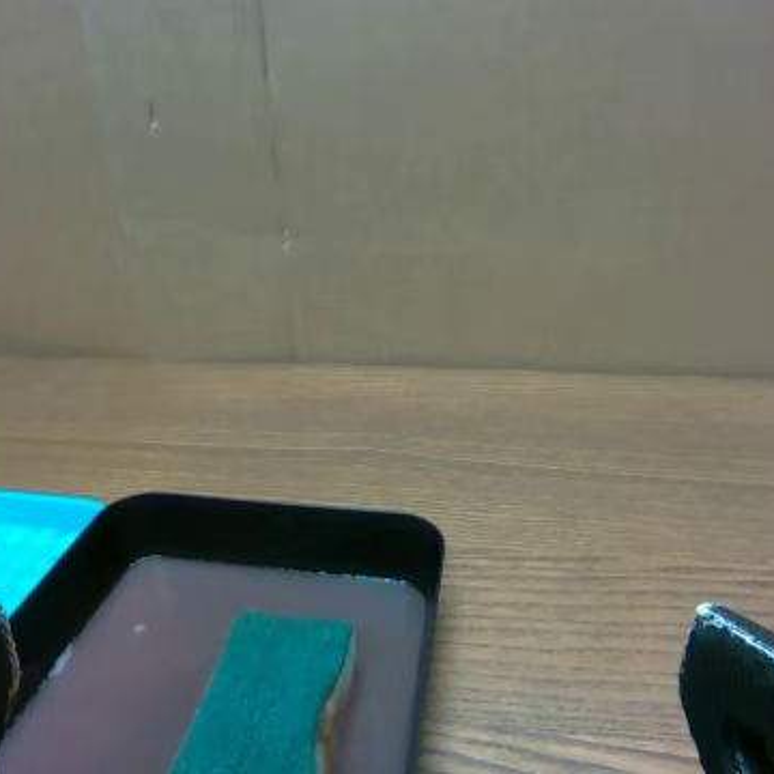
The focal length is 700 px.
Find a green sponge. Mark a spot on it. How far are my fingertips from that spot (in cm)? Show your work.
Where the fingertips would meet: pixel (342, 640), depth ≈ 9.5 cm
Green sponge: pixel (261, 727), depth ≈ 25.8 cm
Ahead = object depth - fingertip depth = 25.8 - 9.5 = 16.3 cm
Right of the fingertips ≈ -3.1 cm
Down from the fingertips ≈ 9.3 cm
Distance = √(ahead² + right² + down²) = √(16.3² + (-3.1)² + 9.3²) = 19.0 cm
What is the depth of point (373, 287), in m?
0.612
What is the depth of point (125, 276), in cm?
65.3
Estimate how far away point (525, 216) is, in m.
0.558
